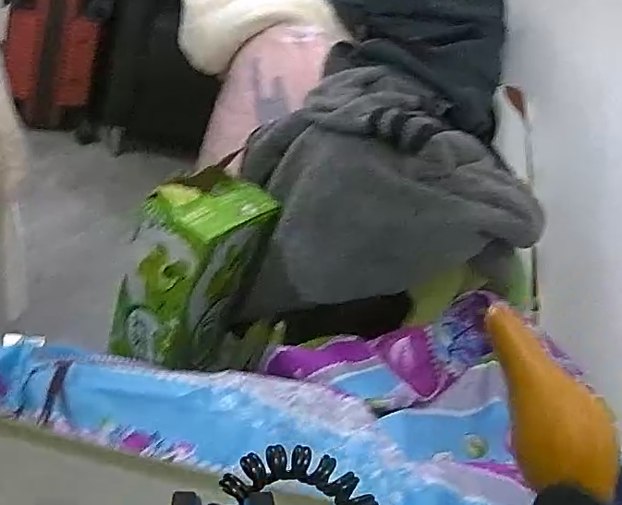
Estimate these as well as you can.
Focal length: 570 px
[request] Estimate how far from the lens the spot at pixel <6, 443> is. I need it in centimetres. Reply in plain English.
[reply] It's roughly 23.9 centimeters from the lens.
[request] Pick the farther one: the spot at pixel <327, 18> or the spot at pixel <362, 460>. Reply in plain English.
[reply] The spot at pixel <327, 18> is the more distant one.
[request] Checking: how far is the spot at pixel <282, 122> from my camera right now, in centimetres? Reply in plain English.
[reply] The depth is 85.8 centimeters.
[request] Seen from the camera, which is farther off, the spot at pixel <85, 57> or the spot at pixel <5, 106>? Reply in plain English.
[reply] It's the spot at pixel <85, 57>.
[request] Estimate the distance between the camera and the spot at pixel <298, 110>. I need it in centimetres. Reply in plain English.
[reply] Somewhere near 84.5 centimeters.
